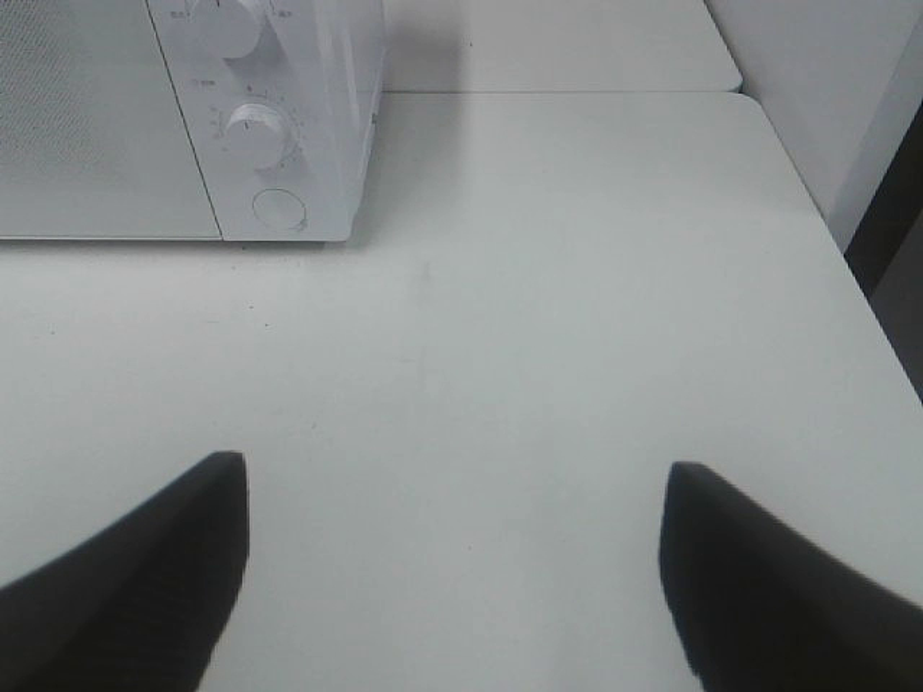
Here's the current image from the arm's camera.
From the camera's point of view, which way should the gripper move to get away from the round button @ (279, 211), right or left? right
Which side should I shove the round button @ (279, 211) from, right or left, so it slides out of the frame across the more distant side edge? left
